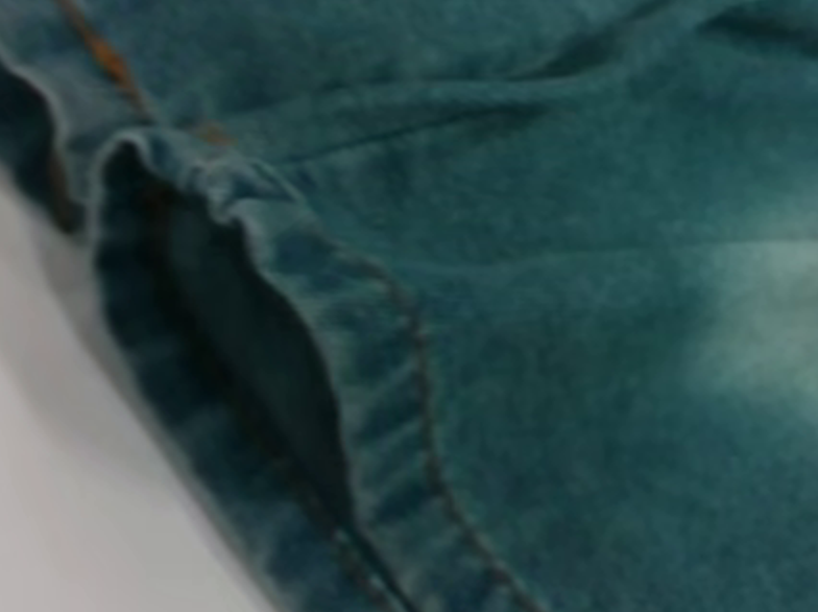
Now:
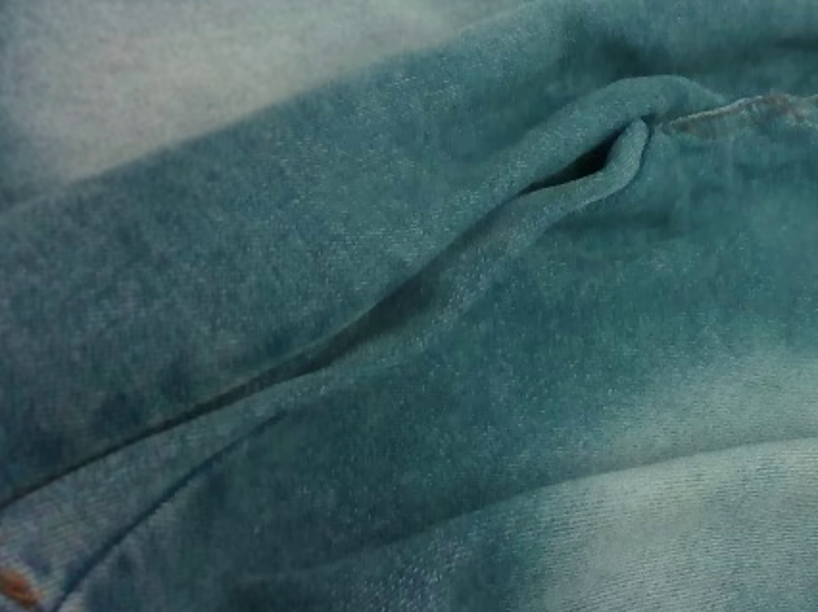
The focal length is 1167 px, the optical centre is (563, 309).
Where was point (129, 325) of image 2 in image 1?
[354, 19]
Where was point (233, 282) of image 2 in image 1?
[442, 2]
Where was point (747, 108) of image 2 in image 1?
out of view
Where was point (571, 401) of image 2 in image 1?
[722, 187]
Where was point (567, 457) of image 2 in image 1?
[716, 233]
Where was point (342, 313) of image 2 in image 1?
[531, 54]
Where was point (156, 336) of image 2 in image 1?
[376, 35]
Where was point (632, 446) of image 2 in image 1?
[776, 234]
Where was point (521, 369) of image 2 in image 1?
[678, 150]
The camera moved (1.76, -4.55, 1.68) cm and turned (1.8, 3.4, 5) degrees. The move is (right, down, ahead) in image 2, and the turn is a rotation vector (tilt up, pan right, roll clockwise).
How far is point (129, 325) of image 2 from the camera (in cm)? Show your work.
Same point in image 1: (354, 19)
Lens distortion: small
Corrected for the turn = (354, 19) rotated by (-1.8, -3.4, -5) degrees = (260, 76)
Parallax in y = 76 − 325 = -249 px
Pixels from centre = 76 − 309 = -233 px
Depth = (focal length × move down − pixels from centre × move ahead) / parallax = (1167 × (-4.55) − (-233) × 1.68) / (-249) = (-5309.85 − (-391.44)) / (-249) = -4918.41 / (-249) = 19.8 cm
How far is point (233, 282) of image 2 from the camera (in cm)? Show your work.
Same point in image 1: (442, 2)
Lens distortion: small
Corrected for the turn = (442, 2) rotated by (-1.8, -3.4, -5) degrees = (348, 53)
Parallax in y = 53 − 282 = -229 px
Pixels from centre = 53 − 309 = -256 px
Depth = (focal length × move down − pixels from centre × move ahead) / parallax = (1167 × (-4.55) − (-256) × 1.68) / (-229) = (-5309.85 − (-430.08)) / (-229) = -4879.77 / (-229) = 21.3 cm
